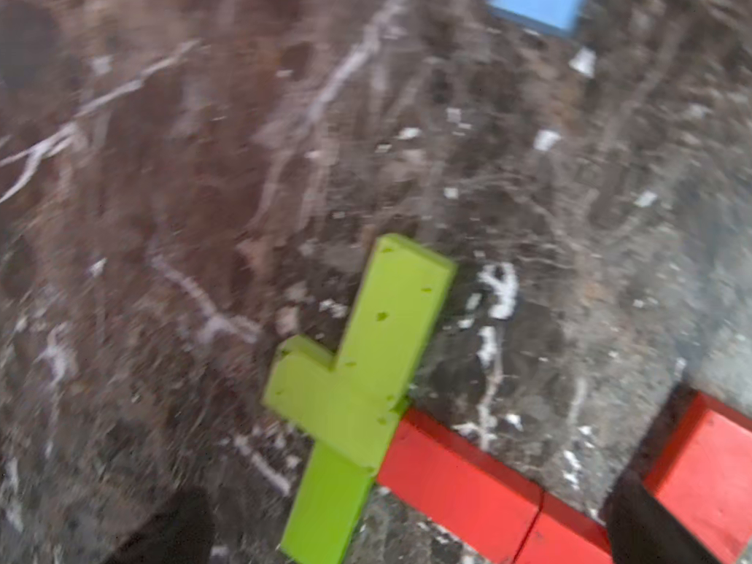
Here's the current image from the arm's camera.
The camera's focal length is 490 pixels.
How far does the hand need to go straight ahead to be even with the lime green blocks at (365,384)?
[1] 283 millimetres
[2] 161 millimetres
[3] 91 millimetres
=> 3
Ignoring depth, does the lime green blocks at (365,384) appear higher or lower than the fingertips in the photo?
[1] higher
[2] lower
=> 1
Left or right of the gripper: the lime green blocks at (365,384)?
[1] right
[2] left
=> 2
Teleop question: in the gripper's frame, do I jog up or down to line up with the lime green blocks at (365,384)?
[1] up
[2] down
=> 2
